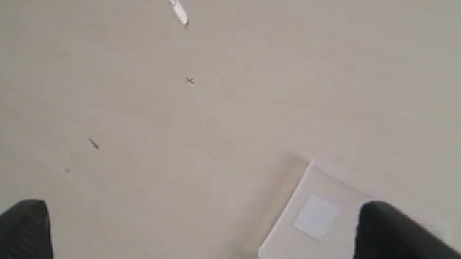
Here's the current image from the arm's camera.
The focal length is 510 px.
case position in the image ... [286, 245]
